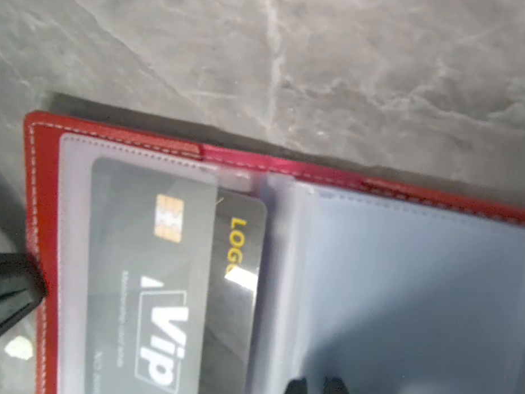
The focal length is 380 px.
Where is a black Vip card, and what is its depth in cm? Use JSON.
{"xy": [239, 210], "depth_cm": 9.4}
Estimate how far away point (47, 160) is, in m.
0.11
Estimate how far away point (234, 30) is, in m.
0.10
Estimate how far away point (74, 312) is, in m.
0.12
